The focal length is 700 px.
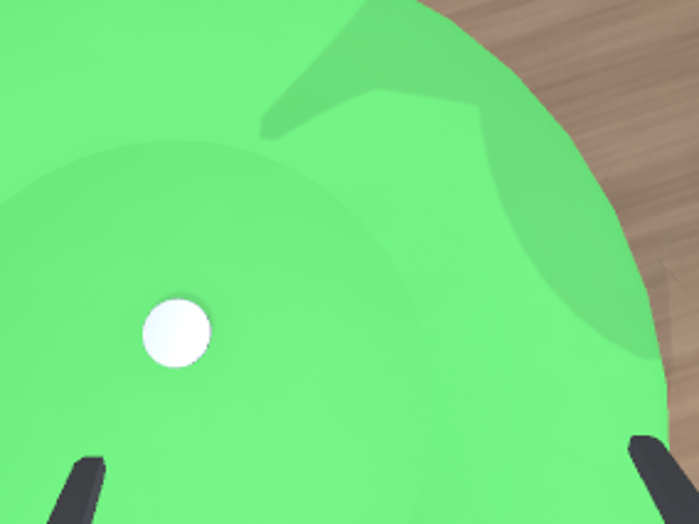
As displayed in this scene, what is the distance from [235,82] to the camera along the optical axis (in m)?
0.197

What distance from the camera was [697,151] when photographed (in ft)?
0.678

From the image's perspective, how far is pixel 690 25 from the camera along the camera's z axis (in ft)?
0.697

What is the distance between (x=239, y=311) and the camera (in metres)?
0.193

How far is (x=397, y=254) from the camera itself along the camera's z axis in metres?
0.196

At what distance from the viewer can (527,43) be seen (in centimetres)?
21.1

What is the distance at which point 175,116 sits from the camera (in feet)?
0.653

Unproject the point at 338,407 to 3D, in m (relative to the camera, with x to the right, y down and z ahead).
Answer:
(-0.003, 0.039, 0.190)

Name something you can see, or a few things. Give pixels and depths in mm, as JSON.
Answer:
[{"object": "coin", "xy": [175, 333], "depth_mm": 190}, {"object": "plate", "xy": [18, 293], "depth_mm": 193}]

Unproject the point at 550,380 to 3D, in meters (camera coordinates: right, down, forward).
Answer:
(0.050, 0.030, 0.182)

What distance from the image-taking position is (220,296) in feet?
0.636
